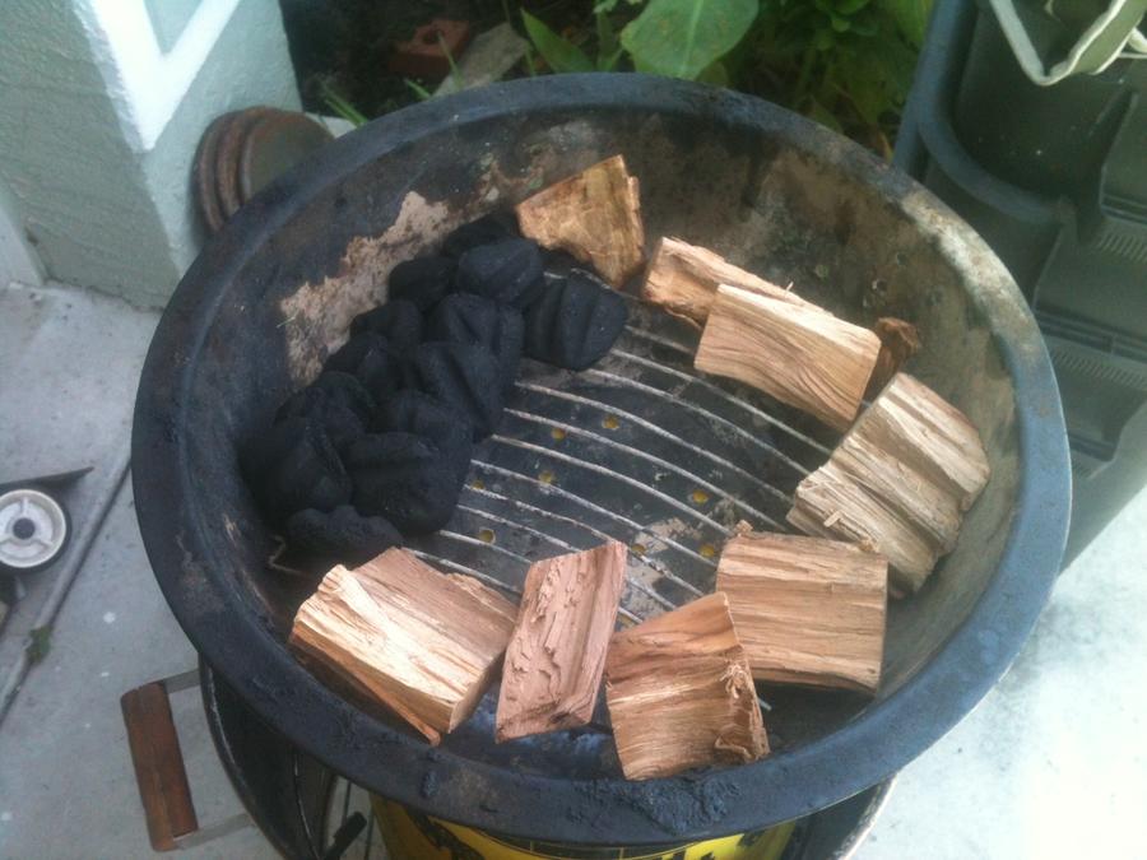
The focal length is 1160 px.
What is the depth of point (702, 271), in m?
0.581
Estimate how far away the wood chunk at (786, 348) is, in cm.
56.8
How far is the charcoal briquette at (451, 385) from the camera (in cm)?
54.3
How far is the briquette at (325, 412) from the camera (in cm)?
52.9
